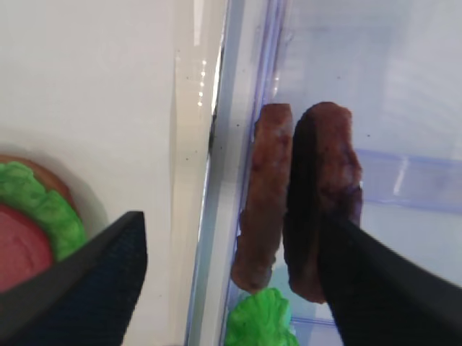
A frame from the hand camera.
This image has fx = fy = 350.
The lateral shift required before the jaws line up with the meat patty at (262, 216) is 0.011 metres right.
Moving straight along its axis, the tool tip reaches the level of the meat patty at (262, 216) after 0.007 metres.
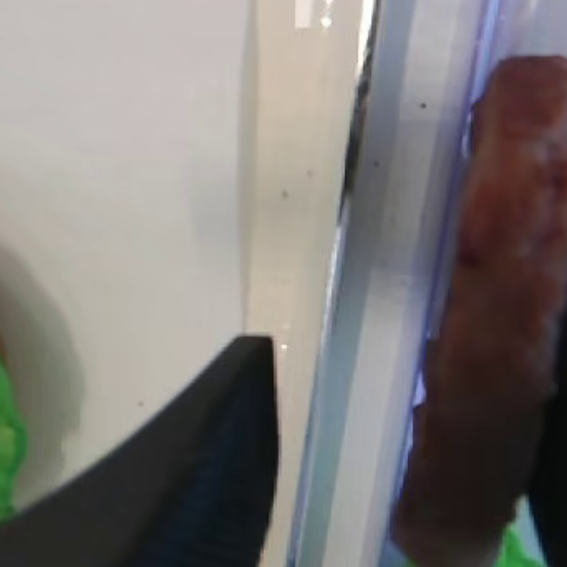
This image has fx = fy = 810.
The lateral shift required before the jaws line up with the meat patty at (489, 365) is 0.011 metres right.
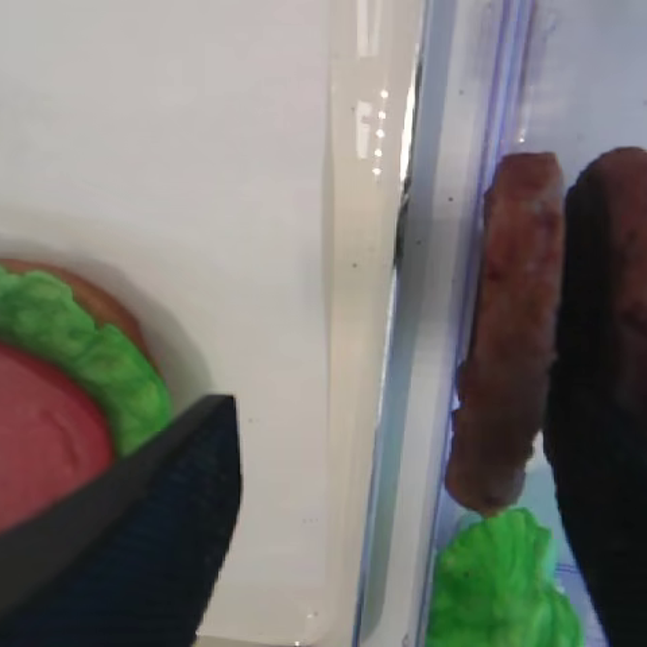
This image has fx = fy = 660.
The lateral shift required before the jaws line up with the meat patty at (503, 370) is 0.020 metres right.
